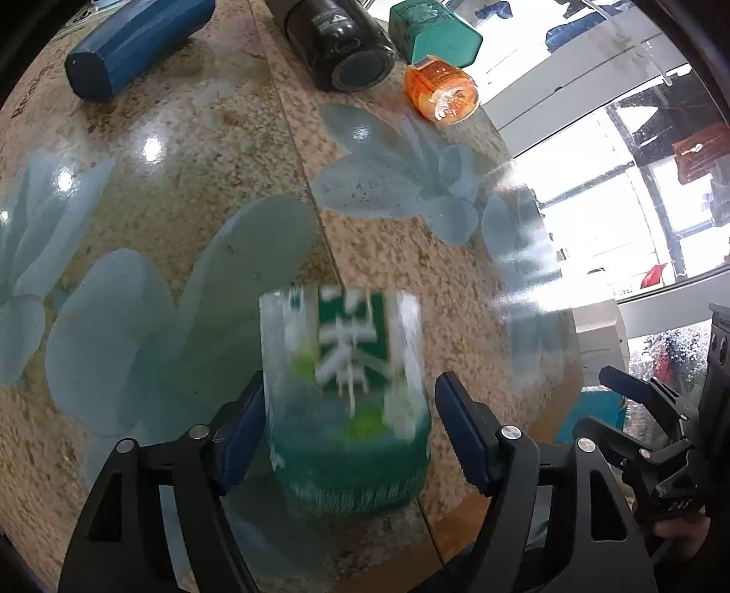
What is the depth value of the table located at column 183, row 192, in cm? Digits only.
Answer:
11.8
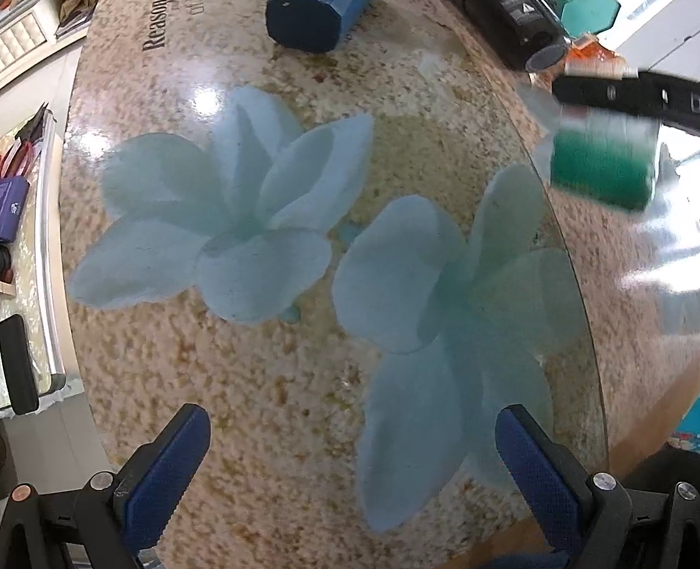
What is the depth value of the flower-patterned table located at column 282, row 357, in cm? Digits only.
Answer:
16.7
